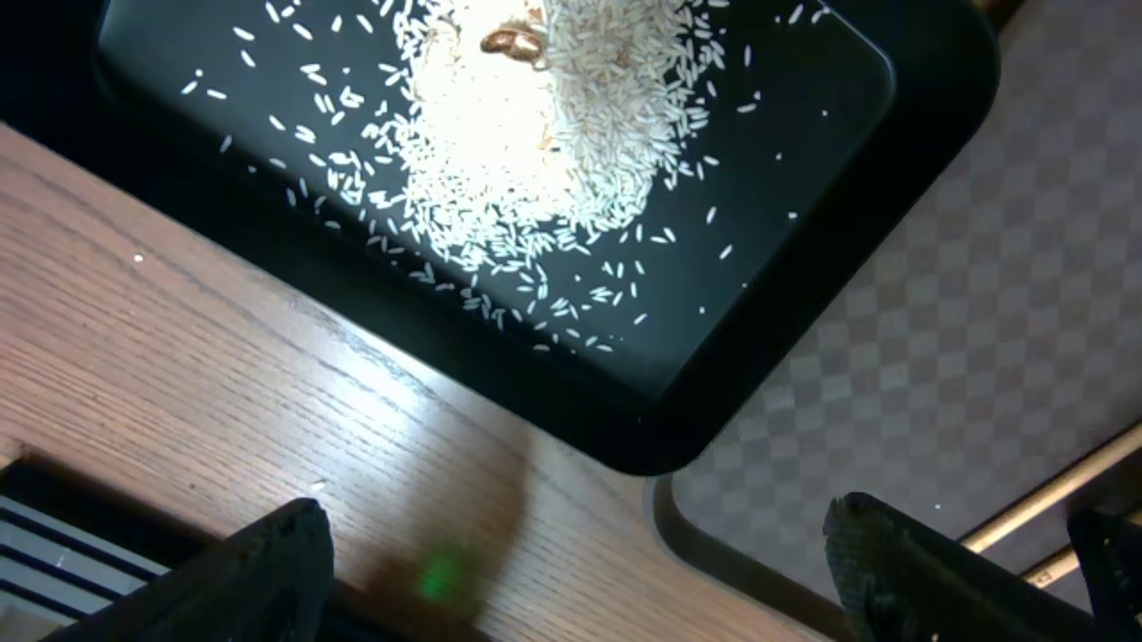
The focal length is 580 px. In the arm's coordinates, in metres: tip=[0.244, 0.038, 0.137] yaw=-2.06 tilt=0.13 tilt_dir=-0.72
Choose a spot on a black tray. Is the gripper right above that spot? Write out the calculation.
Black tray: at (889, 65)
Spot straight below the gripper: (563, 287)
Error right in the image ~ 0.115 m
Error up in the image ~ 0.084 m
Image right, in the arm's axes = (cos(yaw), sin(yaw)) = (cos(-2.06), sin(-2.06)) = (-0.470, -0.883)
Image up, in the arm's axes = (-sin(yaw), cos(yaw)) = (0.883, -0.470)
Move = error right * image right + error up * image up = 0.115 * (-0.470, -0.883) + 0.084 * (0.883, -0.470) = (0.020, -0.141) m
Target = tip + move = (0.244, 0.038) + (0.020, -0.141) = (0.264, -0.103) m
Distance to move = sqrt(0.020**2 + (-0.141)**2) = 0.142 m
Lined up (within 0.02 m)? 0.142 >= 0.02, so no
